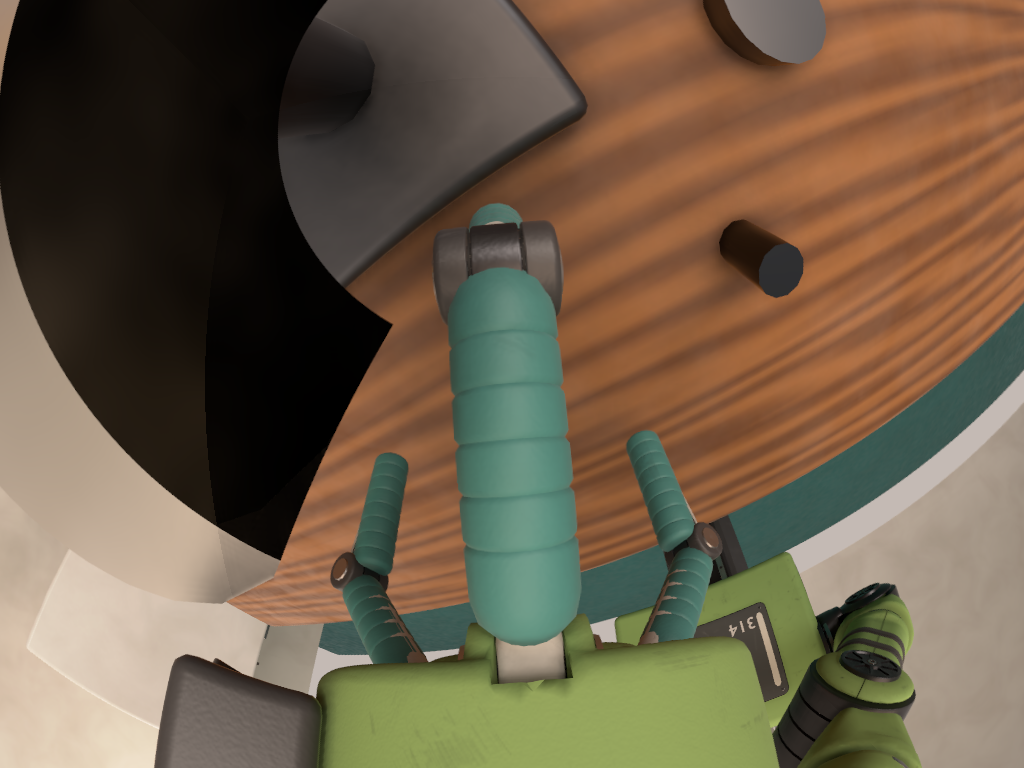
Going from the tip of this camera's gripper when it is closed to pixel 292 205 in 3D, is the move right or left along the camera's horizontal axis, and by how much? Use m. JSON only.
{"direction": "left", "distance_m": 0.073}

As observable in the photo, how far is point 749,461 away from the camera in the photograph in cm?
20.5

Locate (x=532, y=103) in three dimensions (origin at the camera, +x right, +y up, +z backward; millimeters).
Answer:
(6, 80, -92)

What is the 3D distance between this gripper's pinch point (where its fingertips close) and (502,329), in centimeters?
9.0

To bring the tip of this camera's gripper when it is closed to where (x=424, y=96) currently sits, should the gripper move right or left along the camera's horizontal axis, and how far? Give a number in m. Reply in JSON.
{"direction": "left", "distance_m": 0.025}

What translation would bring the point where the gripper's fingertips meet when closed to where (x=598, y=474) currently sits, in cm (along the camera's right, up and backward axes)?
(4.7, -4.6, -7.4)

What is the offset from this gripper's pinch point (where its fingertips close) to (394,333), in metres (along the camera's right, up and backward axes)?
(-0.048, 0.025, -0.022)

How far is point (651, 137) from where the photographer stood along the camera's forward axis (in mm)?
108

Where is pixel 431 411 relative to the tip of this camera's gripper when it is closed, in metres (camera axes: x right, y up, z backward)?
(-0.037, -0.009, -0.047)

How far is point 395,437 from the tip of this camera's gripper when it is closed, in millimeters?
85

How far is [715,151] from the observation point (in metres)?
0.11

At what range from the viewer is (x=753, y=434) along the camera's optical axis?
0.626 feet

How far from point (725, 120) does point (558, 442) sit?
135 millimetres

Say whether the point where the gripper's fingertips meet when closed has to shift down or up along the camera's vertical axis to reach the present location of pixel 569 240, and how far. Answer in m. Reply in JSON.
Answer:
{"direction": "up", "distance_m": 0.055}

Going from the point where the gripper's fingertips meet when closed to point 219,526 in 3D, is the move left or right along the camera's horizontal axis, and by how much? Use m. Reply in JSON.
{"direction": "left", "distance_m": 0.031}

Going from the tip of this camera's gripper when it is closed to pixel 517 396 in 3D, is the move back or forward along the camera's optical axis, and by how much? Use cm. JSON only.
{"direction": "back", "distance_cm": 9.2}

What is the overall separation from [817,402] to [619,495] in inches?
5.20

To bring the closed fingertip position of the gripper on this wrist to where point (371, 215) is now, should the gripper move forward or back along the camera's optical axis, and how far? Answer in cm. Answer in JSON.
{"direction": "back", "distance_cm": 2.1}

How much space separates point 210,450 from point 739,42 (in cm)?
16.1

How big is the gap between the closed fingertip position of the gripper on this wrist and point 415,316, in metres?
0.05
